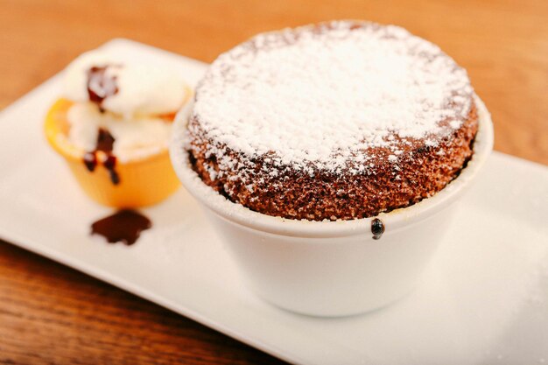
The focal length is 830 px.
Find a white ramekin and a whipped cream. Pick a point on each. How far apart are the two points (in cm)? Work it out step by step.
White ramekin: pixel (331, 247), depth ≈ 24.2 cm
Whipped cream: pixel (121, 104), depth ≈ 30.7 cm
Offset across the image ≈ 8.7 cm
Depth offset = 30.7 − 24.2 = 6.5 cm
Distance = √(offset across the image² + depth offset²) = √(8.7² + 6.5²) = 10.9 cm
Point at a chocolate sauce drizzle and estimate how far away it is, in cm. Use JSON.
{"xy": [122, 227], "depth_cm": 31.1}
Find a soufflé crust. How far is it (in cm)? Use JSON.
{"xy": [331, 121], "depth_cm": 24.9}
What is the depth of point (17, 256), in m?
0.30
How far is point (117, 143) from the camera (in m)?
0.31
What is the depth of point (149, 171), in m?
0.31
